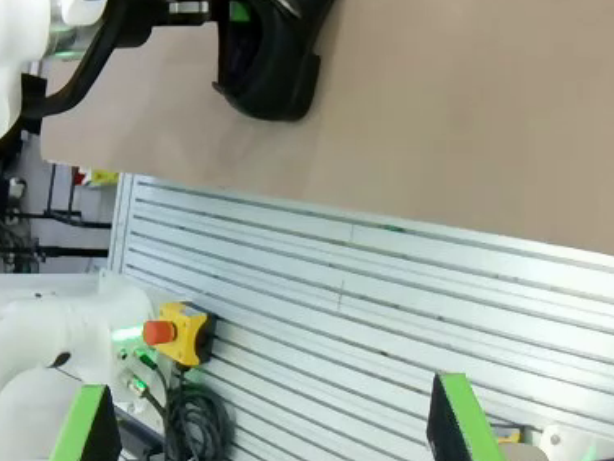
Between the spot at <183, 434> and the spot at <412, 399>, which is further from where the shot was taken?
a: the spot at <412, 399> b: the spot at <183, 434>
b

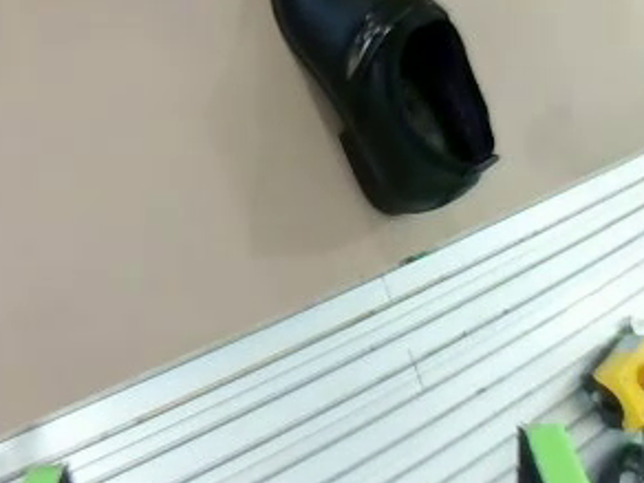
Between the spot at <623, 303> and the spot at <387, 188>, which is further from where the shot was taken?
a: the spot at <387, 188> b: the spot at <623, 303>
b

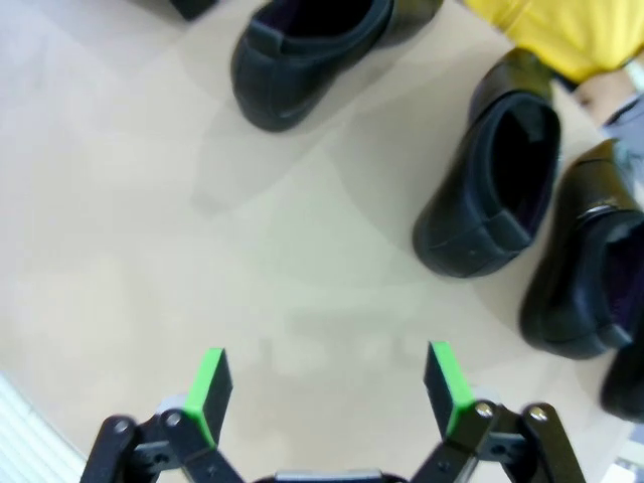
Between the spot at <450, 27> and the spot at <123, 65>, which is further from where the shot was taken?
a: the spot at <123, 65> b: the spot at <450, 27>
b

